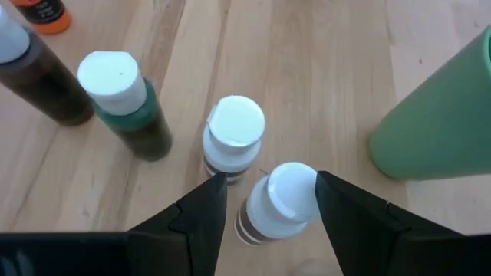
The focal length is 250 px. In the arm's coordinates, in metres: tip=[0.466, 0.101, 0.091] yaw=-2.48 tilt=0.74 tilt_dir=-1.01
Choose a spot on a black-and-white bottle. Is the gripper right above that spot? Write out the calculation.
Black-and-white bottle: at (278, 201)
Where the gripper would land: (271, 182)
Error right in the image ≈ 0.001 m
Error up in the image ≈ -0.010 m
Image right, in the arm's axes = (cos(yaw), sin(yaw)) = (cos(-2.48), sin(-2.48)) = (-0.789, -0.614)
Image up, in the arm's axes = (-sin(yaw), cos(yaw)) = (0.614, -0.789)
Move = error right × image right + error up × image up = 0.001 × (-0.789, -0.614) + (-0.010) × (0.614, -0.789) = (-0.007, 0.007) m
Target = tip + move = (0.466, 0.101) + (-0.007, 0.007) = (0.459, 0.108) m
Distance to move = √((-0.007)² + 0.007²) = 0.010 m
Lined up (within 0.02 m)? 0.010 < 0.02, so yes
